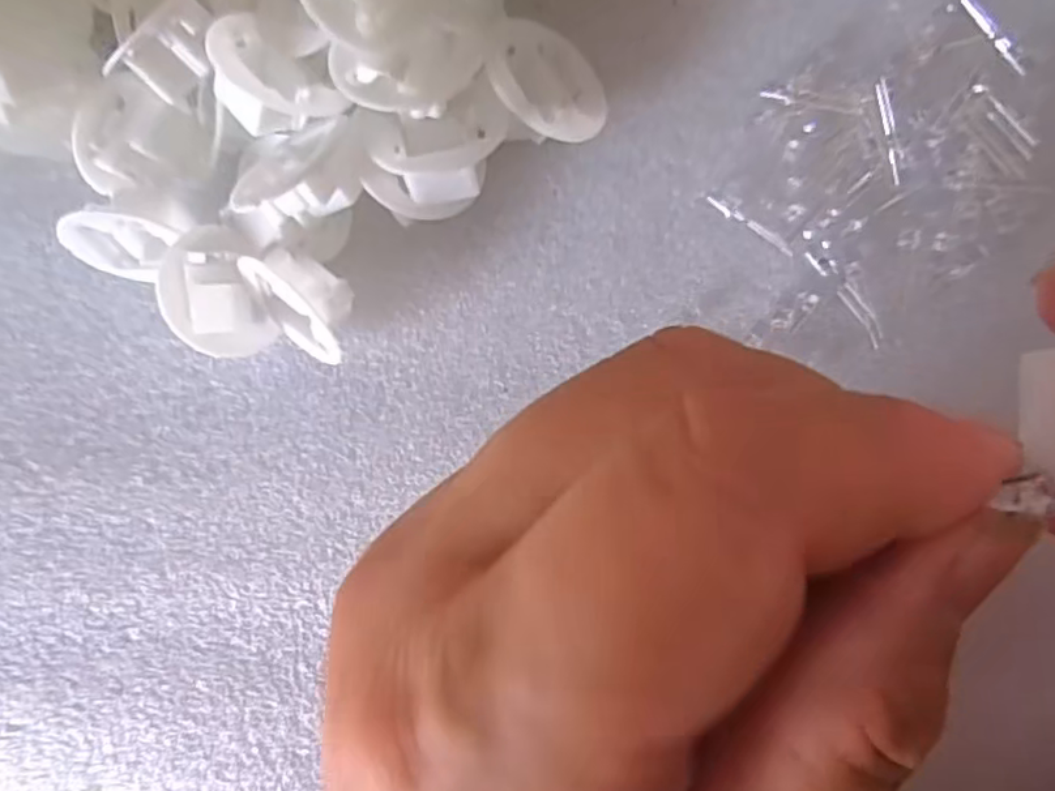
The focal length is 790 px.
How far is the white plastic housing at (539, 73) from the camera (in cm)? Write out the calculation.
Opposite edges: (499, 31), (600, 132)
Real span ≈ 3.4 cm
Span in pixels = √((600 − 499)² + (132 − 31)²) = 143 px
Distance from the camera = focal length × real span ÷ span in pixels = 790 × 3.4 ÷ 143 = 18.8 cm
